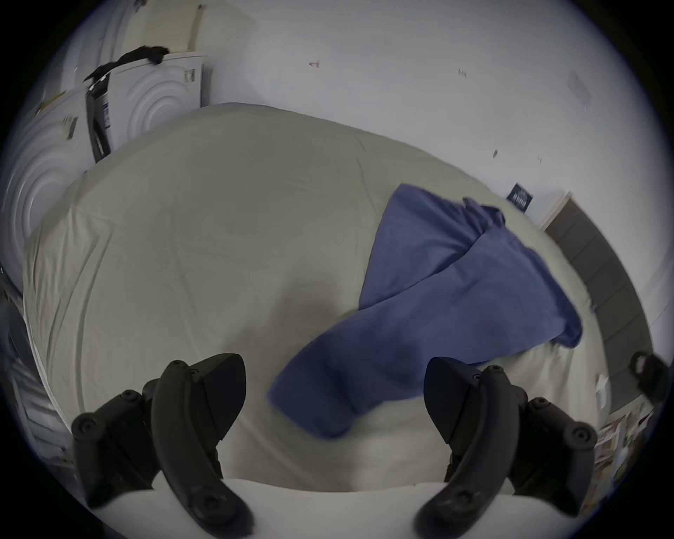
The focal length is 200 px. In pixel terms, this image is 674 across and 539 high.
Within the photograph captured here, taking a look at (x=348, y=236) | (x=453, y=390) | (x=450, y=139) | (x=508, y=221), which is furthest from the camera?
(x=450, y=139)

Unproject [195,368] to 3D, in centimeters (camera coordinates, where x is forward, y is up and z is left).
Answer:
(6.0, -4.0, 5.7)

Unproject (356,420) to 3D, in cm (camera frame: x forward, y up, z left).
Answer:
(11.6, -10.8, -1.4)

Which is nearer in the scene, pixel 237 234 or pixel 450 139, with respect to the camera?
pixel 237 234

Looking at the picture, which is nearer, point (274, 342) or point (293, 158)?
point (274, 342)

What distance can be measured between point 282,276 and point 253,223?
0.265 ft

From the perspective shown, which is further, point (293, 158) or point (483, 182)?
point (483, 182)

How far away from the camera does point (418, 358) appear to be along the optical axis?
0.496ft

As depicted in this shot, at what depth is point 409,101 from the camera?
642 millimetres

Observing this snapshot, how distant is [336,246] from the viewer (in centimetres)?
21.7

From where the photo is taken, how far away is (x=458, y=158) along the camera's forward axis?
0.769m

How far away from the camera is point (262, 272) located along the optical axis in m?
0.176

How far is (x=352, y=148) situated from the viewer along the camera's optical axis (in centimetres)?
45.7

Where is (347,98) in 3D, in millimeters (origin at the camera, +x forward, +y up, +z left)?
(693, 793, -44)

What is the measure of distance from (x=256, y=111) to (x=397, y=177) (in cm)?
66.9

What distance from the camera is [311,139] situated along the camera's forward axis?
1.431ft

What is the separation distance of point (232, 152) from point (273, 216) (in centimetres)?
23.0

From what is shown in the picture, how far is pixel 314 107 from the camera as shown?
747 mm

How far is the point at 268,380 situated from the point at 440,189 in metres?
0.519

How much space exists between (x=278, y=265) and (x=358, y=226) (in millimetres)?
116

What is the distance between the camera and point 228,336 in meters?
0.134

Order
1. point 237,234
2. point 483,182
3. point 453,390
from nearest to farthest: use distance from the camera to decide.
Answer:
point 453,390 < point 237,234 < point 483,182

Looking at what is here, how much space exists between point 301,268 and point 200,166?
282mm
